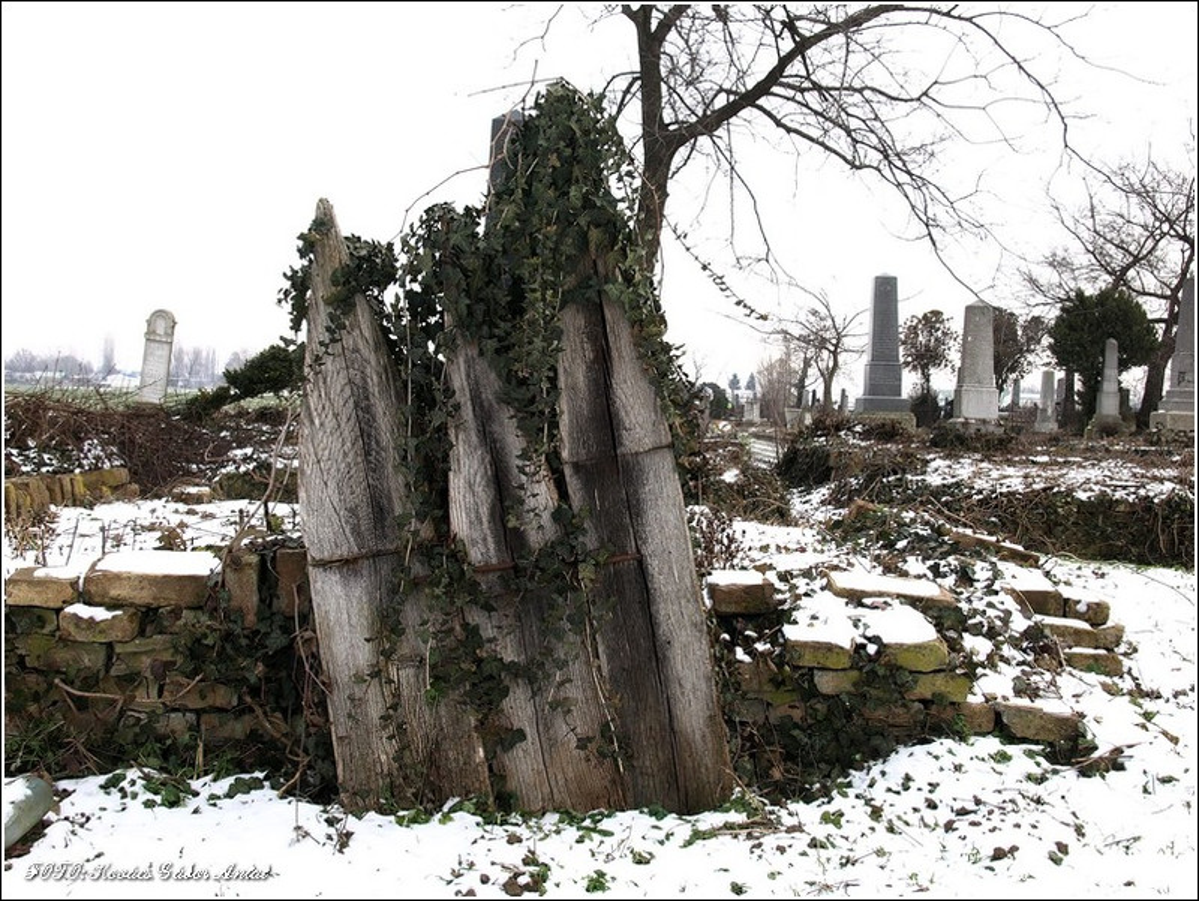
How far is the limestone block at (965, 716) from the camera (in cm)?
327.0
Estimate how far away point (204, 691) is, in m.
3.082
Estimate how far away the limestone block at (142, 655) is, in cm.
310.9
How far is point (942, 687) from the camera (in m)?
3.225
